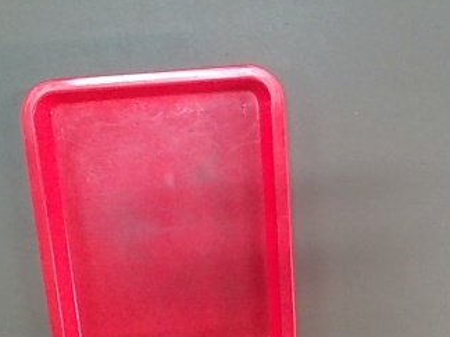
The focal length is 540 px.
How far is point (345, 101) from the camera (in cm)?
56.8
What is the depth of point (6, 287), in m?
0.601
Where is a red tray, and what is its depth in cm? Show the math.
Pixel: (160, 169)
Edges: (37, 235), (289, 217)
Size in pixels = sqrt((289 - 37)**2 + (235 - 217)**2) = 253 px
True size ~ 26.4 cm
Distance from the camera = focal length * true size / size in pixels = 540 * 26.4 / 253 = 56.3 cm
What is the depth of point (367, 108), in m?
0.570
